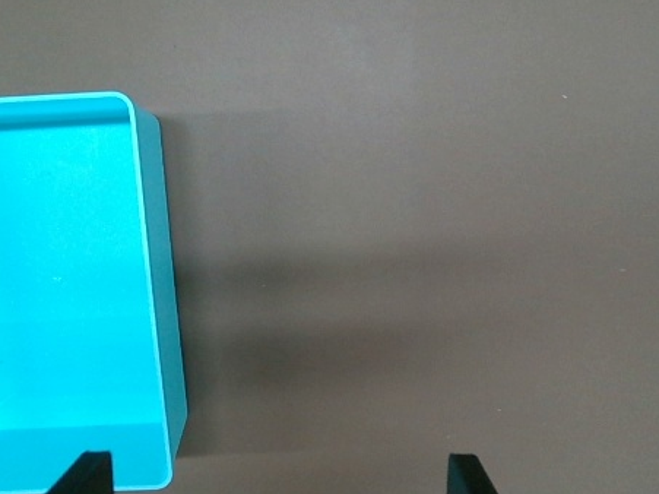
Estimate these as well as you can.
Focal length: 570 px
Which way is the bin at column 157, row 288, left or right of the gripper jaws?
Left
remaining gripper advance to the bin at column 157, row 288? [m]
Around 0.291m
